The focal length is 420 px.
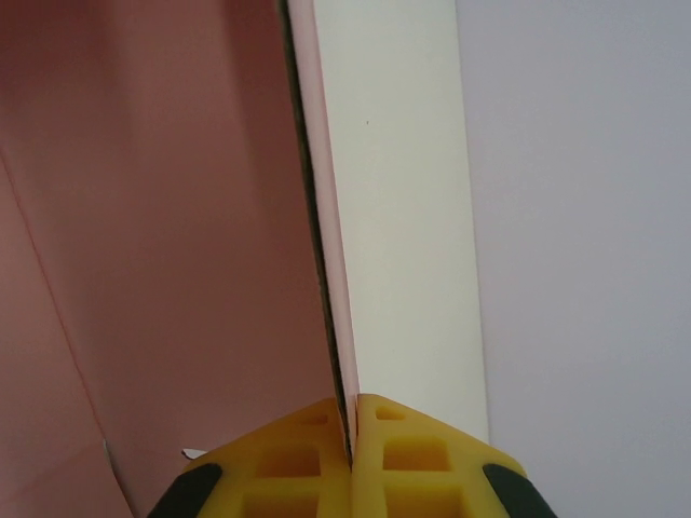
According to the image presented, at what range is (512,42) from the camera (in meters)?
0.416

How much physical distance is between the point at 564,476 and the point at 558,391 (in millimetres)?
123

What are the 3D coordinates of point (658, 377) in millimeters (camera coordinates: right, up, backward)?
(321, -123, -431)

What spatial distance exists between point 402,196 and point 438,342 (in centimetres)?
16.1

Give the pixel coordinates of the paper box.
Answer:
(163, 216)

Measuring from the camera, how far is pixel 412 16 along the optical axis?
35.2 centimetres

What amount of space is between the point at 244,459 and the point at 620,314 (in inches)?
18.78

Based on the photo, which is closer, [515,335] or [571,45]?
[571,45]

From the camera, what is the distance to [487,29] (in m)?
0.424

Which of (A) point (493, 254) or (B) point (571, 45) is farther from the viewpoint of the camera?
(A) point (493, 254)

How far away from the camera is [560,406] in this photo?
1.661 ft

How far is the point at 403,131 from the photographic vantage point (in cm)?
34.4

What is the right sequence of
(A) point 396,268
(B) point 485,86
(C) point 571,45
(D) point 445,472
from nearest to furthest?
(D) point 445,472, (A) point 396,268, (C) point 571,45, (B) point 485,86

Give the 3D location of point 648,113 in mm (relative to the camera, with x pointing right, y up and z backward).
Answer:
(267, 129, -371)

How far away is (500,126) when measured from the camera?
0.448 m

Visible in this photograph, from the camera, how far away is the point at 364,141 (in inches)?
11.57

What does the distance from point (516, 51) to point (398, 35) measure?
0.509 feet

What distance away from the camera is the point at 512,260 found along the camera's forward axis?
1.600ft
